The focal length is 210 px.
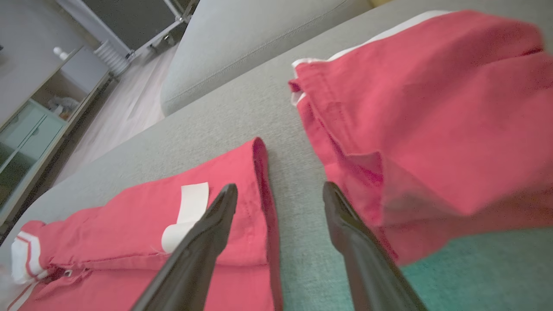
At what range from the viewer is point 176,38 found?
2.271 metres

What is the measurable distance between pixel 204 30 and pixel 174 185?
1.867ft

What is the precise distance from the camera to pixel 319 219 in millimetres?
143

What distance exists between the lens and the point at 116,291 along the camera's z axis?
17.5 centimetres

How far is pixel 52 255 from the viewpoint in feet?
0.726

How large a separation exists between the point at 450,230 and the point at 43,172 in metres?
2.812

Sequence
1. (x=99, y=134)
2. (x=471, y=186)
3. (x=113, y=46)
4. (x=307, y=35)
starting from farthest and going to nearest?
(x=113, y=46) > (x=99, y=134) > (x=307, y=35) > (x=471, y=186)

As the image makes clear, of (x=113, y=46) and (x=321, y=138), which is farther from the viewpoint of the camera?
(x=113, y=46)

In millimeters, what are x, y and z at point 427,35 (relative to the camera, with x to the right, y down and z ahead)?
(100, -92, 137)

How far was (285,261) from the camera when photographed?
139 mm

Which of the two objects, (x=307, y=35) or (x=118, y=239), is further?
(x=307, y=35)

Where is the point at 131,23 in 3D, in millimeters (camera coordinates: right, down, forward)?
(-1432, -1469, 2028)

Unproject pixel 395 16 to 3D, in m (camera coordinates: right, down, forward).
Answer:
(0.141, -0.184, 0.244)

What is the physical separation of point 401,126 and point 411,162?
0.84 inches

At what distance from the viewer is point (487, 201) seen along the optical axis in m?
0.080

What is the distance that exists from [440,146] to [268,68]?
0.257 metres

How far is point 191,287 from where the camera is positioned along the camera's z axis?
61mm

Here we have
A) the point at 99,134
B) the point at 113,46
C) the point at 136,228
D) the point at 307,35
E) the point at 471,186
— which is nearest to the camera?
the point at 471,186

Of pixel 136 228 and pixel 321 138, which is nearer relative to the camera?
pixel 321 138

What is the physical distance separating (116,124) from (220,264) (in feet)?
6.776

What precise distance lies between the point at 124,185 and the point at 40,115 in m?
2.328

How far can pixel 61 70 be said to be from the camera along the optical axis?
194.5cm

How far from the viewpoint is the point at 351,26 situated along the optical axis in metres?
0.273
